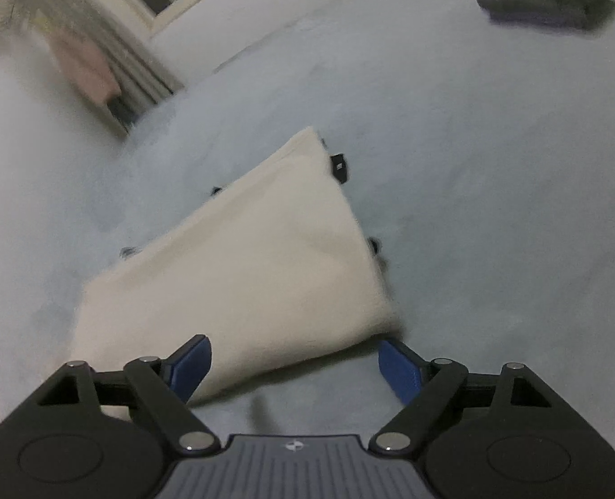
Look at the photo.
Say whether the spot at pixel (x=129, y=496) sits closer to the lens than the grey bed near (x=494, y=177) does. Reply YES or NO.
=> YES
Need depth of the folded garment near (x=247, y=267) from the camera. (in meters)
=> 0.232 m
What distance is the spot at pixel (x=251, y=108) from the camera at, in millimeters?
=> 537 mm
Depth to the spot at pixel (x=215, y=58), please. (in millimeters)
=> 2064 mm
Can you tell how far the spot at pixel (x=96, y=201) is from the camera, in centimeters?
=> 87.0 cm
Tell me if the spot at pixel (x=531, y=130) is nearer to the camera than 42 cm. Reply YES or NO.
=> YES
